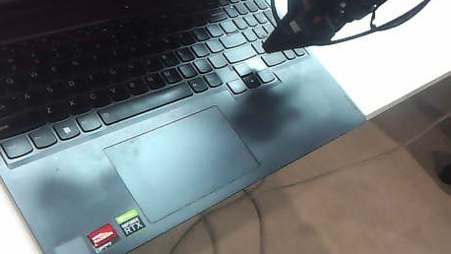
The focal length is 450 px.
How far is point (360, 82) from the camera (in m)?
0.562
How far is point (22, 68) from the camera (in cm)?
37.9
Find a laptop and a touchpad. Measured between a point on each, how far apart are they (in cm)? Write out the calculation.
Laptop: pixel (95, 51), depth ≈ 41.5 cm
Touchpad: pixel (173, 164), depth ≈ 38.6 cm
Difference across the image ≈ 13.0 cm
Depth difference = 41.5 - 38.6 = 2.9 cm
Distance = sqrt(difference across the image^2 + depth difference^2) = sqrt(13.0^2 + 2.9^2) = 13.3 cm
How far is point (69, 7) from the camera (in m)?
0.422
